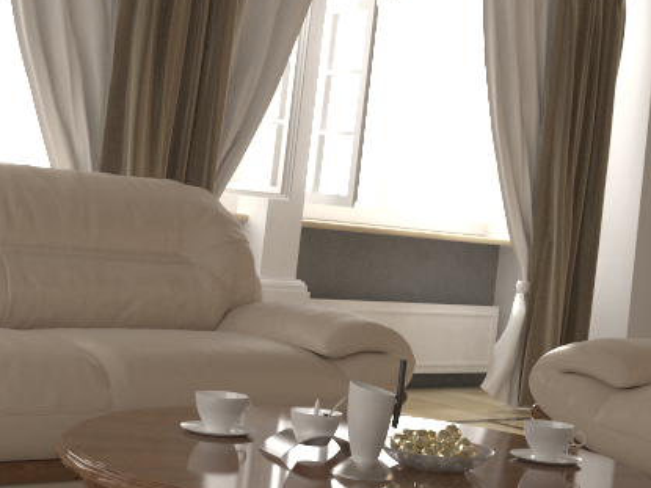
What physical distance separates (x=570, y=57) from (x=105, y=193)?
9.86 feet

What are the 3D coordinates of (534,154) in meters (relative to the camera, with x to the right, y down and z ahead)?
(0.99, -0.42, 6.57)

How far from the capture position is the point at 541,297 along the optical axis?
6.55 meters

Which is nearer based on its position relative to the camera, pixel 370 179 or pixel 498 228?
pixel 370 179

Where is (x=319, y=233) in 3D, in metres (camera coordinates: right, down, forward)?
(-0.03, -0.05, 6.67)

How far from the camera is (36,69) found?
479 centimetres

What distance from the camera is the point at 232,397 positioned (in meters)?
2.90

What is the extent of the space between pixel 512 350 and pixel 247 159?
156 cm

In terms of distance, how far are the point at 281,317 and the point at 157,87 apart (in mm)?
1232

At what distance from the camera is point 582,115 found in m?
6.71

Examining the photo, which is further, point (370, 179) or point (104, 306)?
point (370, 179)

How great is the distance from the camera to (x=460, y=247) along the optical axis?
7332mm

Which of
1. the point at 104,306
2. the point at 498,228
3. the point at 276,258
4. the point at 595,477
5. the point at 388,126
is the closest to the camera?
the point at 595,477

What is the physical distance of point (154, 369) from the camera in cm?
354

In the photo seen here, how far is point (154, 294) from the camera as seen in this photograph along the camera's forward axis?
162 inches

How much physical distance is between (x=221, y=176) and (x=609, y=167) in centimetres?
250

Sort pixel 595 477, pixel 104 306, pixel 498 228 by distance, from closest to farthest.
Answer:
pixel 595 477 → pixel 104 306 → pixel 498 228

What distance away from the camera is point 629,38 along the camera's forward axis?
697 cm

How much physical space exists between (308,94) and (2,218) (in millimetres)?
2365

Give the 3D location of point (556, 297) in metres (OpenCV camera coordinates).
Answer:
(1.08, 0.25, 6.49)

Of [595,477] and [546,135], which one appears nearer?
[595,477]

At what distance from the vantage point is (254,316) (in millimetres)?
4240

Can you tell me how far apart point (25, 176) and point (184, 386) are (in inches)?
35.0
